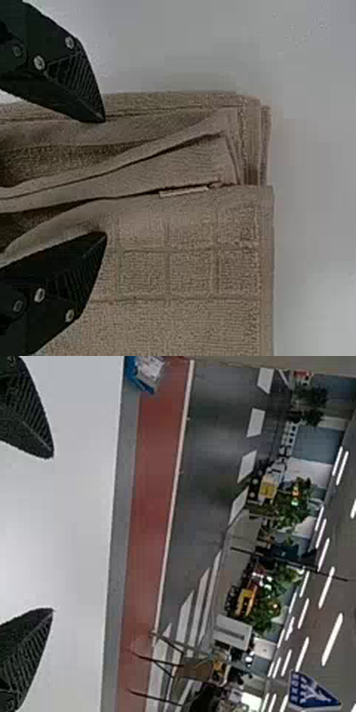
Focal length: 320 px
<question>Would the spot at pixel (143, 181) be more than 100 mm from the camera in this shot? Yes or no?</question>
<answer>yes</answer>
<question>Would the spot at pixel (215, 251) be more than 100 mm from the camera in this shot? Yes or no?</question>
<answer>yes</answer>
<question>Would the spot at pixel (236, 209) be more than 98 mm from the camera in this shot? Yes or no?</question>
<answer>yes</answer>
